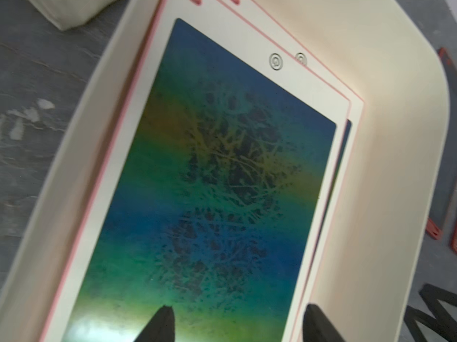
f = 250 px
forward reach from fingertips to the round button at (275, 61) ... 0.17 m
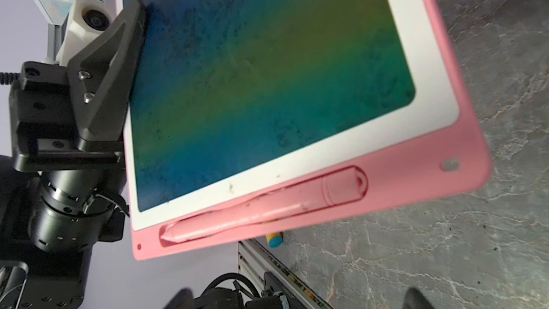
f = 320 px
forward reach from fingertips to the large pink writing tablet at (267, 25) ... 0.07 m
